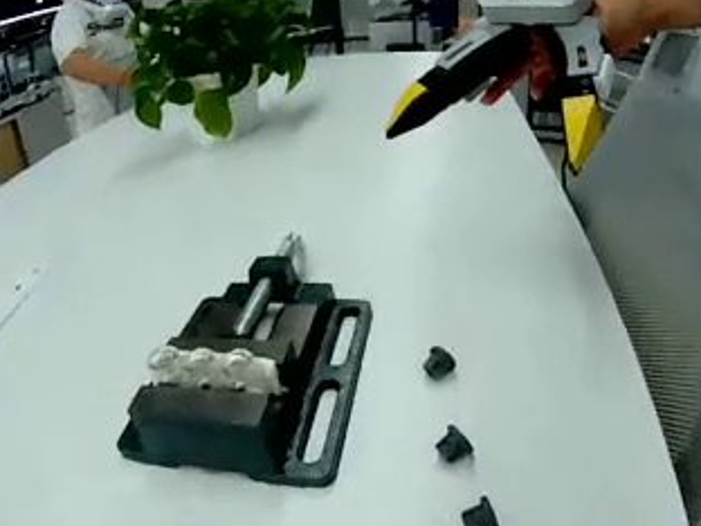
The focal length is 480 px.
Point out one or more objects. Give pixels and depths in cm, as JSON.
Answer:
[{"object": "vise", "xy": [207, 421], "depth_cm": 21.4}]

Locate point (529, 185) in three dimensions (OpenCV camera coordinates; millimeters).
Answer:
(208, -97, 531)

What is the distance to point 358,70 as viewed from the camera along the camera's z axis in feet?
4.800

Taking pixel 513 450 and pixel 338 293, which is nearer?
pixel 513 450

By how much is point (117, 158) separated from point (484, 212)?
0.757 metres

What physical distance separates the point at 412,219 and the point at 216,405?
30.6 centimetres

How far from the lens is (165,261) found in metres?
0.454

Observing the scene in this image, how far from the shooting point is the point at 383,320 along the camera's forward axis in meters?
0.336

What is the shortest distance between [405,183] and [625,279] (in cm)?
28.1

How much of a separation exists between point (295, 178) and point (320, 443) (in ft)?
1.378

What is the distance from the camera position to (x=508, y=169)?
582 mm

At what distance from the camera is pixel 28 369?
332mm

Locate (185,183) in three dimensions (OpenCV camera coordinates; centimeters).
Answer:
(-24.0, -12.2, 66.0)

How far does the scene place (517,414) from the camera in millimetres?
248

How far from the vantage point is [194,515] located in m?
0.211

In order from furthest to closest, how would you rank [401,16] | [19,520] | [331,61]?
[401,16] > [331,61] > [19,520]

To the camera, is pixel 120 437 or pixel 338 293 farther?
pixel 338 293

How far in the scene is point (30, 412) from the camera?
0.288 metres
